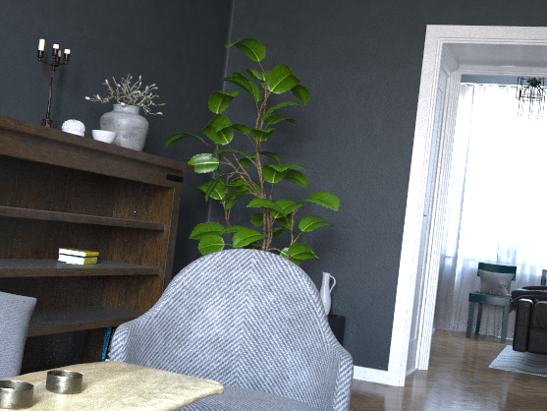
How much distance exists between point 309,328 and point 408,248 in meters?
3.13

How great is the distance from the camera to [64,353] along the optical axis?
4.35 metres

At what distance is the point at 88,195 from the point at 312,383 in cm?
233

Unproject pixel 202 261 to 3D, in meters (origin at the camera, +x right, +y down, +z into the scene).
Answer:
(-0.21, 0.16, 2.57)

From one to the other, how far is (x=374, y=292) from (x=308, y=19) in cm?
187

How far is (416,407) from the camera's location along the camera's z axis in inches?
190

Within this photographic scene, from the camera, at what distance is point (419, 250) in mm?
5542

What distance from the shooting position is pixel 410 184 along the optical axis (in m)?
5.54

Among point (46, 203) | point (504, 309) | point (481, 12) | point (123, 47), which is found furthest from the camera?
point (504, 309)

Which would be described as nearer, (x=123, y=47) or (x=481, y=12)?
(x=123, y=47)

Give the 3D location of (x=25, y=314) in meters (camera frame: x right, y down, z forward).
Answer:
(-0.74, 0.32, 2.55)

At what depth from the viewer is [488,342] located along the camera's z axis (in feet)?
29.5

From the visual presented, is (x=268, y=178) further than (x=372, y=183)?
No

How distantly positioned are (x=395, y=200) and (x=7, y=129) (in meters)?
3.03

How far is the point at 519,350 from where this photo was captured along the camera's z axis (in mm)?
6961

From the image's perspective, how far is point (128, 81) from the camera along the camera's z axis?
14.3 feet

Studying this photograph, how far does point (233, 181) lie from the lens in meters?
4.87

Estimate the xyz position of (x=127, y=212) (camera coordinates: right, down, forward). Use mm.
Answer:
(-788, 40, 4649)

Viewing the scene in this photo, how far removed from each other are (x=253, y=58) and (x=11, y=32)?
150cm

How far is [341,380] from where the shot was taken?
2256mm

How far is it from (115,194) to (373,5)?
221 centimetres

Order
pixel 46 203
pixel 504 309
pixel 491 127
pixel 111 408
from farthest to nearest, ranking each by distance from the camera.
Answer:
pixel 491 127, pixel 504 309, pixel 46 203, pixel 111 408

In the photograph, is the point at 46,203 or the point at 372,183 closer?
the point at 46,203
